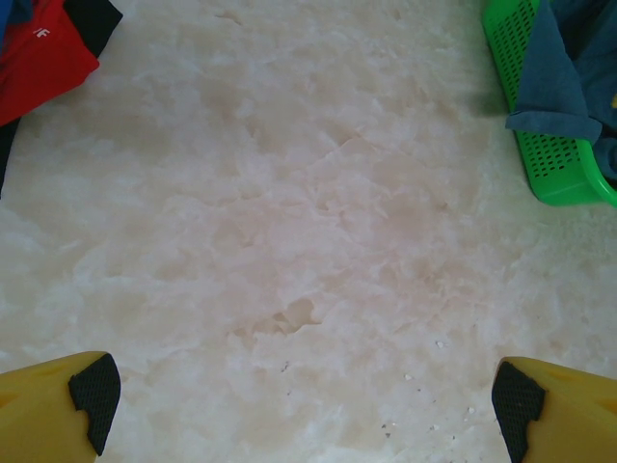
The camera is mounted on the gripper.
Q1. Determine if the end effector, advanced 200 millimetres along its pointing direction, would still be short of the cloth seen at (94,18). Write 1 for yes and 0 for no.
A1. 1

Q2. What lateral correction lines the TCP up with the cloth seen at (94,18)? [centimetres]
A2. Roughly 17.9 centimetres left for the cloth seen at (94,18).

